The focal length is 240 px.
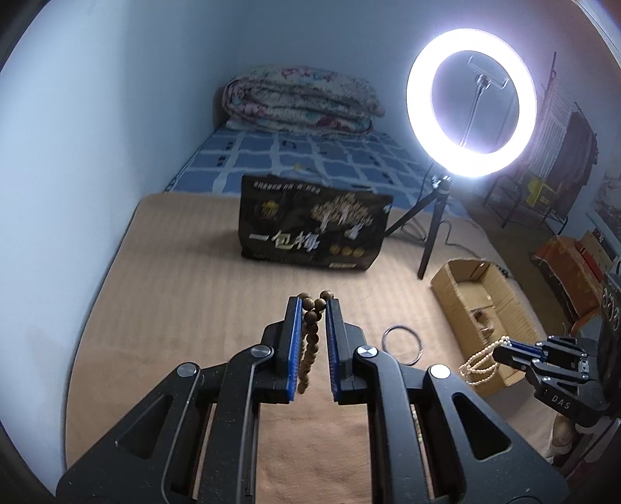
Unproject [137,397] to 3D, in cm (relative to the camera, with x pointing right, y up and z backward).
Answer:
(-21.4, -18.6, -18.9)

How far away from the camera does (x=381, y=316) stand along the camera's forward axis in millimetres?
357

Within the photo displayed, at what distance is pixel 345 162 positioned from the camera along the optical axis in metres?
0.852

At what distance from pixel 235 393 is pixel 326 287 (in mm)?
334

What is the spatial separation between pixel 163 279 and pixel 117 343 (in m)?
0.132

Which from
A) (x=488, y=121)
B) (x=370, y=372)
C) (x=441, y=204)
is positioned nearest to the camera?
(x=370, y=372)

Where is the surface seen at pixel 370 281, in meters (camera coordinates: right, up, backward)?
(0.102, -0.063, -0.410)

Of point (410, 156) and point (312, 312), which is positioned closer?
point (312, 312)

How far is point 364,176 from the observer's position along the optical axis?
787 millimetres

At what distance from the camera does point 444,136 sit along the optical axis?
1.021 feet

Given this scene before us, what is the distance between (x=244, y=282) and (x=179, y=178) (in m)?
0.430

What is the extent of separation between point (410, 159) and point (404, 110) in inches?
24.36

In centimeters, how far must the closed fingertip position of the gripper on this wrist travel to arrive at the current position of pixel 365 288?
28.3

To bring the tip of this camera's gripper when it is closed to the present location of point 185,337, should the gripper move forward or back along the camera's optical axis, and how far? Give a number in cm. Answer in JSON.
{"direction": "forward", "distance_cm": 14.0}

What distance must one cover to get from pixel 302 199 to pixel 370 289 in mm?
188

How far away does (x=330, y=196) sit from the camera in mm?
346

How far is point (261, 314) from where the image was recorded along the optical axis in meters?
0.325

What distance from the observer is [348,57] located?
1066 mm

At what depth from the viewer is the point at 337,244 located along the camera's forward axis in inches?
15.28

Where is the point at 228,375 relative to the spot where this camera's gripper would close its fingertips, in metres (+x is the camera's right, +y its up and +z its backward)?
(-0.025, -0.004, 0.070)

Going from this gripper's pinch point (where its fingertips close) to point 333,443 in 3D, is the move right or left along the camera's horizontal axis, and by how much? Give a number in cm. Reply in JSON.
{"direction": "right", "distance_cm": 2.6}

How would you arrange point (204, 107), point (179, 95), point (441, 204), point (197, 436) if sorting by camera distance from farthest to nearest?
point (204, 107)
point (179, 95)
point (441, 204)
point (197, 436)

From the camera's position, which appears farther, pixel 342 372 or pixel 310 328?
pixel 310 328

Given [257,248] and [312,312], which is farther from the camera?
[257,248]

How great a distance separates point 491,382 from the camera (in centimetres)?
23.4

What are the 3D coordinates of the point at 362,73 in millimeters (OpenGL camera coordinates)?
(309, 1050, -1159)

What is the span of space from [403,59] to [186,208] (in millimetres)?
1564
